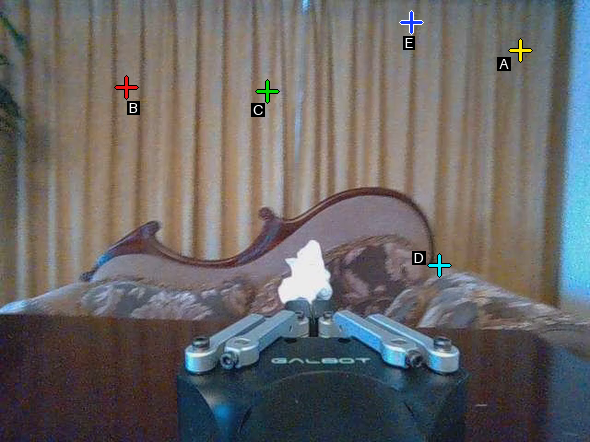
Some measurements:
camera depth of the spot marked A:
2.2 metres.
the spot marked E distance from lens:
2.2 metres.
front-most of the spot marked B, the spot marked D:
The spot marked D.
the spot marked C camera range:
2.2 metres.
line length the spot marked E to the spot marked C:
1.0 metres.
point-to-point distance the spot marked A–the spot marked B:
2.5 metres.
